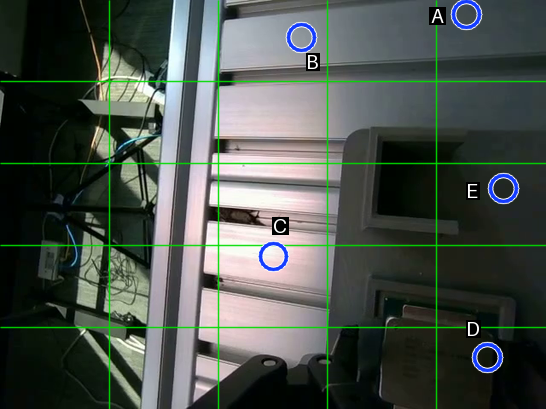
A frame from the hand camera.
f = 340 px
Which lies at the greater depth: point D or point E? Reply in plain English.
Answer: point E
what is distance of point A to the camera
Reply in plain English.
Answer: 15.1 cm from the camera.
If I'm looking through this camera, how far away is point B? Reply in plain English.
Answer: Estimated at 16.8 cm.
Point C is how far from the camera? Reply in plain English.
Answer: Around 17.0 cm.
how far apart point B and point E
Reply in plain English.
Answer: It's about 11.5 cm.
